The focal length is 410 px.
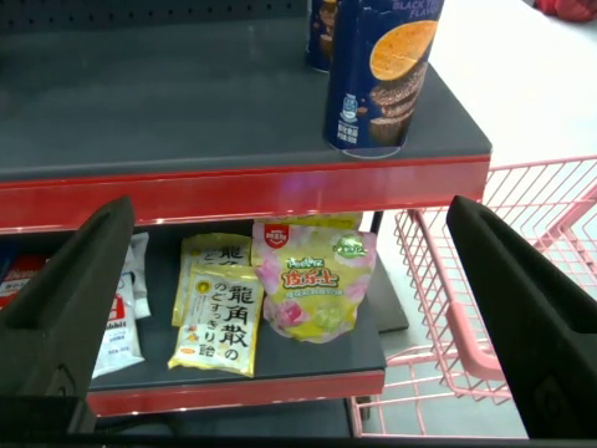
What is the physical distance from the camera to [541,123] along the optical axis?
6.303 ft

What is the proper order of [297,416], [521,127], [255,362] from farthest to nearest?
1. [521,127]
2. [297,416]
3. [255,362]

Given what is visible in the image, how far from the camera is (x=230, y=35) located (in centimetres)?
48.9

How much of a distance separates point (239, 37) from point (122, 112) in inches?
7.78

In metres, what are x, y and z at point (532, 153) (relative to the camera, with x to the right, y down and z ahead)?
(0.960, -0.290, 1.790)

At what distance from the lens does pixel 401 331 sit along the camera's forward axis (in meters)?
1.165

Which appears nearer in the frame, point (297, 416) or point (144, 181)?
point (144, 181)

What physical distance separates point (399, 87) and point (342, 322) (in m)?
0.444

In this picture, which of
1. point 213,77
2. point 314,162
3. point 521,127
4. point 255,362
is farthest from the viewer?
point 521,127

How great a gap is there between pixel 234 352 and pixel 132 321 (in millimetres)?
174

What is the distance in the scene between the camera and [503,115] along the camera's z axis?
1953 mm

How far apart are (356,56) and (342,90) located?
25 mm

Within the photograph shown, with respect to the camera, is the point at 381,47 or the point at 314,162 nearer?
the point at 381,47

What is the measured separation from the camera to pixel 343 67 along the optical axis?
27.1 centimetres

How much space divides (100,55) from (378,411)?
94.1 centimetres

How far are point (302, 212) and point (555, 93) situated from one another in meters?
2.217

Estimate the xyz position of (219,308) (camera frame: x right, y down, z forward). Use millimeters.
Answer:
(-130, 139, 666)

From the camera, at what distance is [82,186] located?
29.0 cm

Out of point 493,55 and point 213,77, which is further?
point 493,55

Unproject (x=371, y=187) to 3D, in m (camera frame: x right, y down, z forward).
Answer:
(0.055, -0.028, 0.324)

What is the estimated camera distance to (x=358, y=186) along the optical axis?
1.056 ft

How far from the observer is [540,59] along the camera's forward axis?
7.453 feet

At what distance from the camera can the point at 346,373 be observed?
0.636 meters
